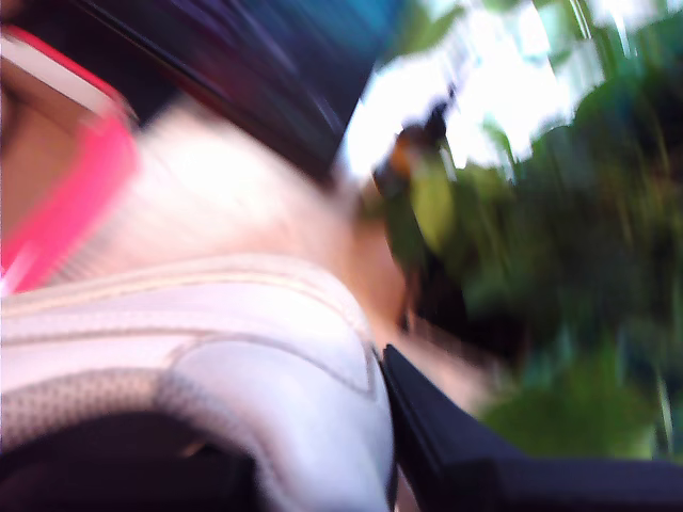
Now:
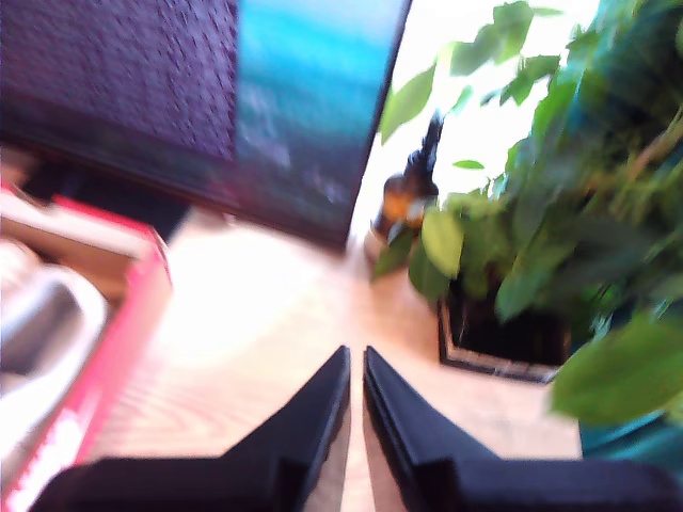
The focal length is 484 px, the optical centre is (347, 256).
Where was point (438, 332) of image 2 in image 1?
[403, 296]
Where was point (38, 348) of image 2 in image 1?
out of view
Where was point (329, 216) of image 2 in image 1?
[321, 142]
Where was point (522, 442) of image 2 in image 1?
hidden
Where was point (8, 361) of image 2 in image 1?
out of view
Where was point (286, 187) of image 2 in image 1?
[286, 97]
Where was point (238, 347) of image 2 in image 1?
[193, 252]
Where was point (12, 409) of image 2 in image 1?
out of view
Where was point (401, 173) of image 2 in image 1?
[421, 124]
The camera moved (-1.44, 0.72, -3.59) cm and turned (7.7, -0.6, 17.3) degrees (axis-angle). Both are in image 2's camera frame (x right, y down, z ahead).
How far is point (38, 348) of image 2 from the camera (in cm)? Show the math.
Match in image 1: out of view, so can't triangulate
Depth by eye ≈ 40.7 cm
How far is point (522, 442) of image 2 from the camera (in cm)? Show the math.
Match in image 1: hidden, so can't triangulate
Depth by eye ≈ 45.5 cm
